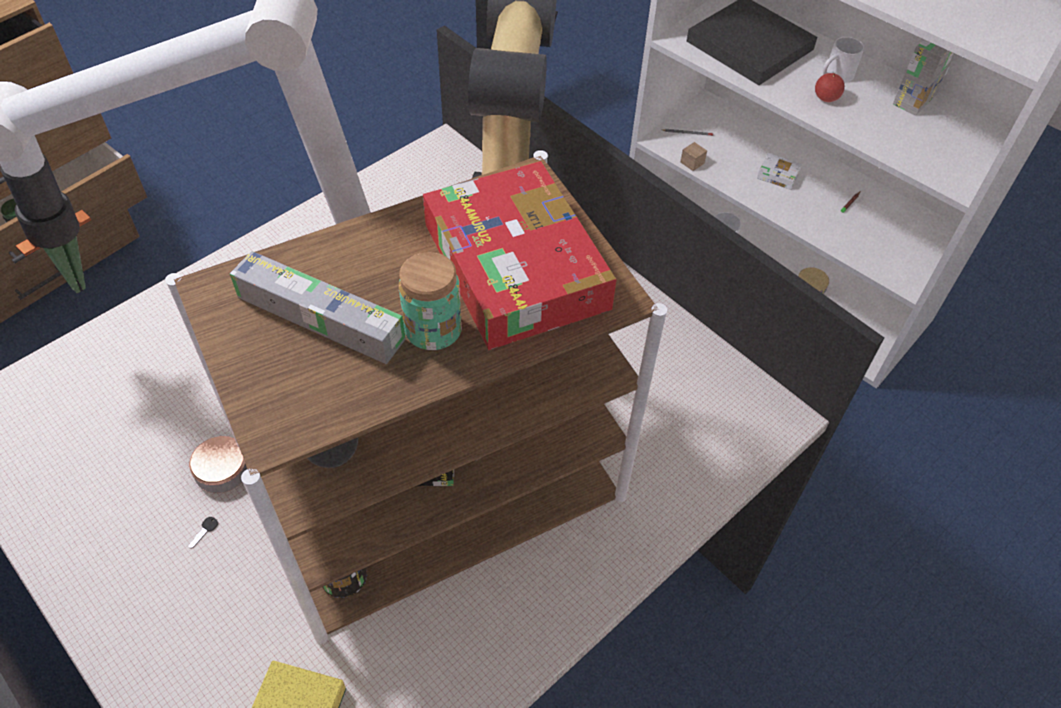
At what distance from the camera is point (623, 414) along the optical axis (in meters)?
1.53

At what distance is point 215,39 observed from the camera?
1063 millimetres

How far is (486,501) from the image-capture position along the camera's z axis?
125.5cm

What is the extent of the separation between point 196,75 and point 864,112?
1532 mm

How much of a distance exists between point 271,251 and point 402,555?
49.9 centimetres

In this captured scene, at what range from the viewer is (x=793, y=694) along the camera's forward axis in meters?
1.96

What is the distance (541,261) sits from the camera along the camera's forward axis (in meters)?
1.04

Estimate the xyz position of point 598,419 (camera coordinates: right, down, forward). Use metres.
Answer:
(0.097, 0.094, 1.337)

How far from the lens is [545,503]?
1.42m

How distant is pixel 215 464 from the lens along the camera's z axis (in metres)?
1.42

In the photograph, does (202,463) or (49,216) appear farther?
(202,463)

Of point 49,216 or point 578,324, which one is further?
point 49,216

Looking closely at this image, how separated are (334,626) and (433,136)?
103.6 cm

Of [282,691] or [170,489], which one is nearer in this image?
[282,691]

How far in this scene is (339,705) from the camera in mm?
1240

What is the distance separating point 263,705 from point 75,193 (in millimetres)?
1466

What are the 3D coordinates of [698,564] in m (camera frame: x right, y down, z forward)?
(0.380, 0.478, 2.126)
